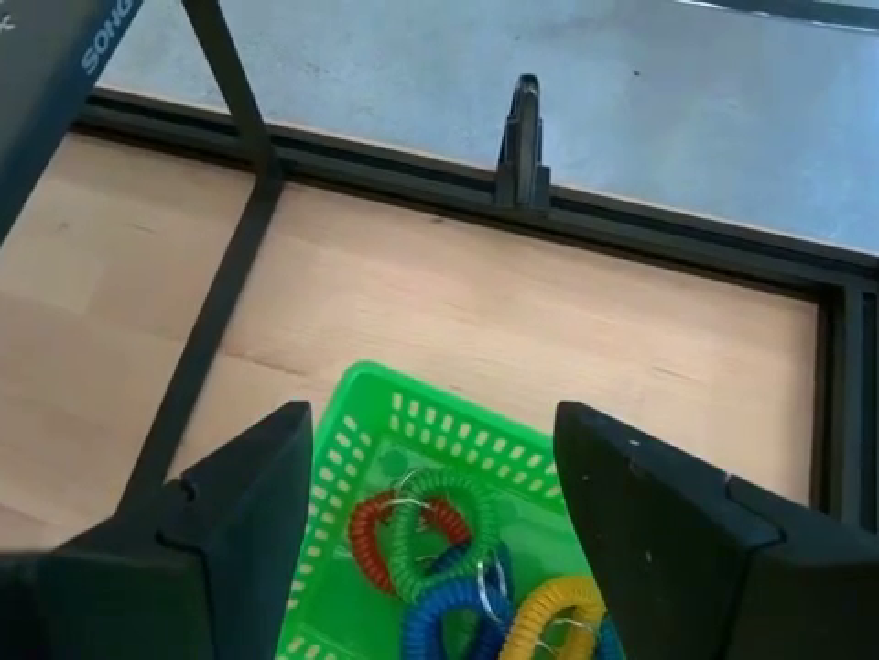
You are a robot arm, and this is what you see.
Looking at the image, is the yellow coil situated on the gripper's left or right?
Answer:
Right.
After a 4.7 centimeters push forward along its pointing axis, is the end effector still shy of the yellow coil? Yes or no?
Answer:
Yes.
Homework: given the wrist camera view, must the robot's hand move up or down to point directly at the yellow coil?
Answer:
Down.
